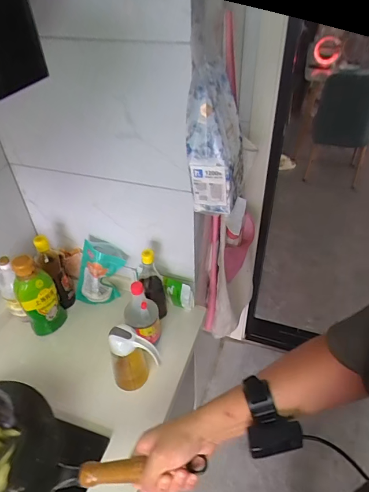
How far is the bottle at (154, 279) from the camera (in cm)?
95.2
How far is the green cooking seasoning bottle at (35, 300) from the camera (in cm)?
94.8
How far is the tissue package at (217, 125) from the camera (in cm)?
73.8
